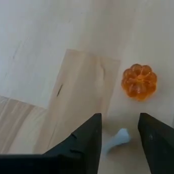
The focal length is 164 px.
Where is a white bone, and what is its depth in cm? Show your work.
Pixel: (117, 141)
Endpoints: (103, 154), (128, 132)
Size in the image = √((128 − 103)² + (154 − 132)²) = 33 px
Physical size ≈ 2.2 cm
Distance from the camera = focal length × physical size ÷ size in the image = 164 × 2.2 ÷ 33 = 10.9 cm
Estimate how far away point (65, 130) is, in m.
0.113
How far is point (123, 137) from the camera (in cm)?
10.8
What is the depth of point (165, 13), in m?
0.120
